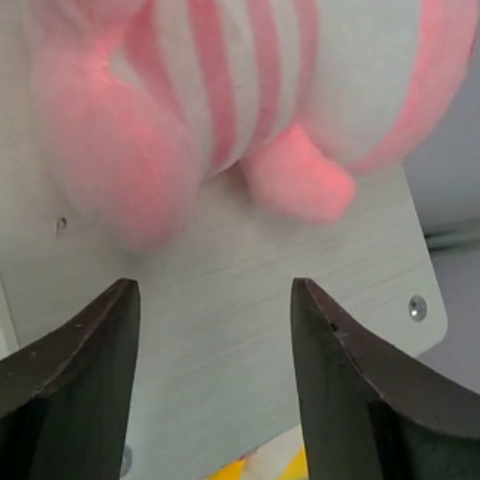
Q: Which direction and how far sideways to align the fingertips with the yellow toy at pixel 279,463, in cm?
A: right by 5.1 cm
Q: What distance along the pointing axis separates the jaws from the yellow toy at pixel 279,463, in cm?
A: about 8.0 cm
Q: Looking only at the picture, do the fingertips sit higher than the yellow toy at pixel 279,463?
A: yes
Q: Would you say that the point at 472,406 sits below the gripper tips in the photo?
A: yes
